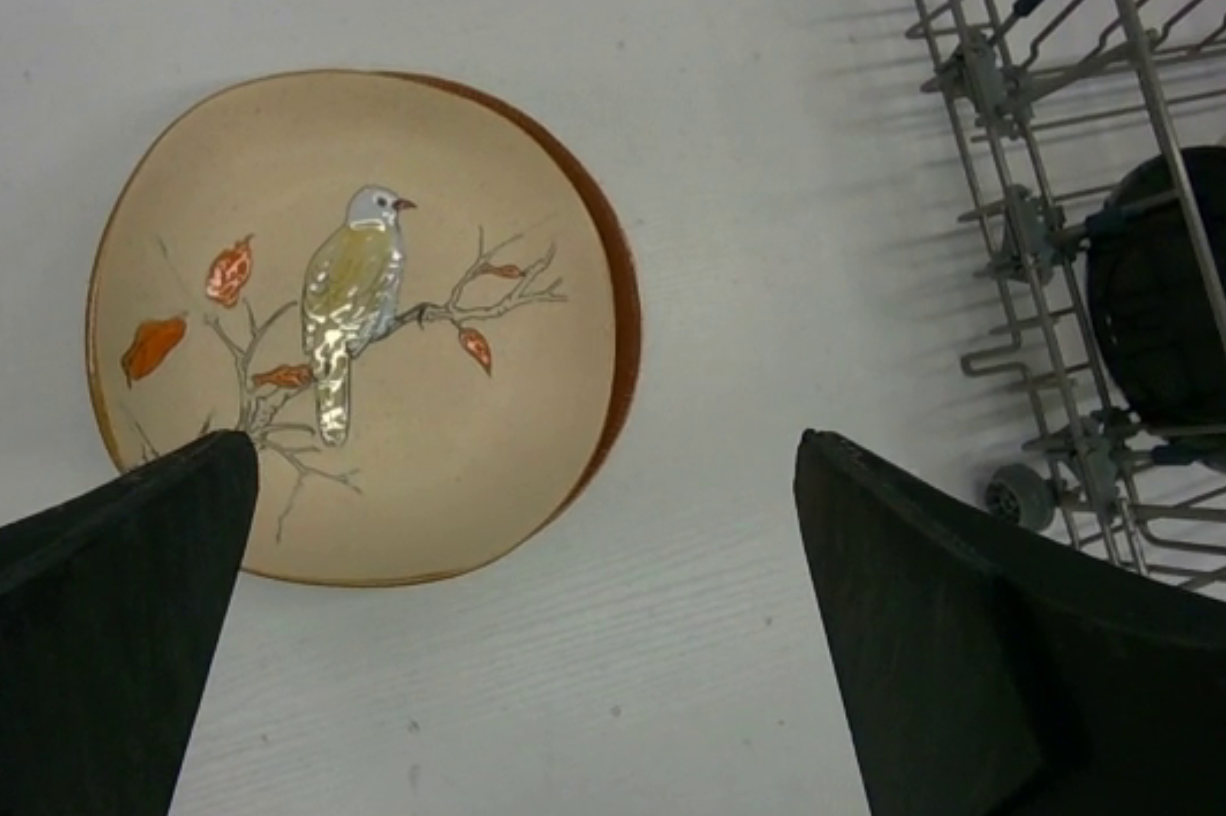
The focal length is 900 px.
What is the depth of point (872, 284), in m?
0.468
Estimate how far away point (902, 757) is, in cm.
10.5
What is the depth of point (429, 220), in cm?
36.2
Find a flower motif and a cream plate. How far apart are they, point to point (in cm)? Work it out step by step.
Flower motif: pixel (231, 270), depth ≈ 33.0 cm
Cream plate: pixel (362, 270), depth ≈ 35.0 cm
Difference across the image ≈ 4.4 cm
Depth difference = 35.0 − 33.0 = 2.0 cm
Total distance = √(difference across the image² + depth difference²) = √(4.4² + 2.0²) = 4.8 cm
